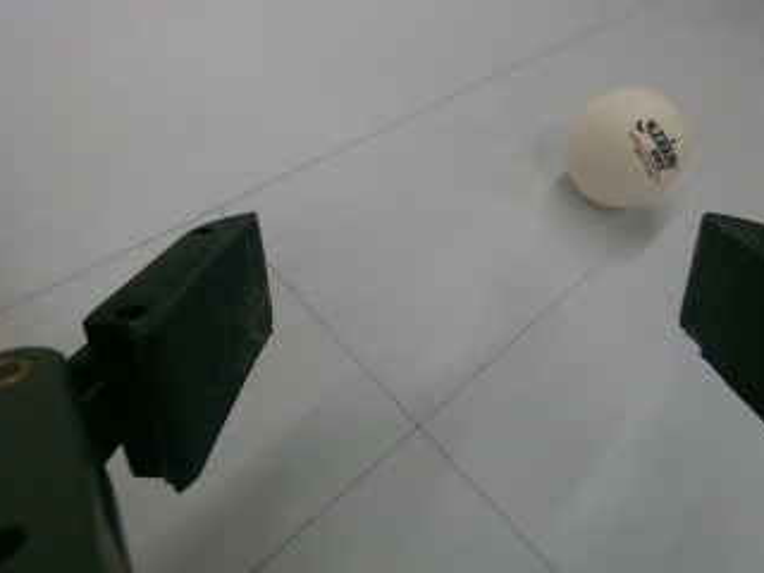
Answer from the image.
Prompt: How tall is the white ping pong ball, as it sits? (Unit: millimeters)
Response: I'd say 38 mm.

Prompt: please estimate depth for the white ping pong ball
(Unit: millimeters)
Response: 158 mm.

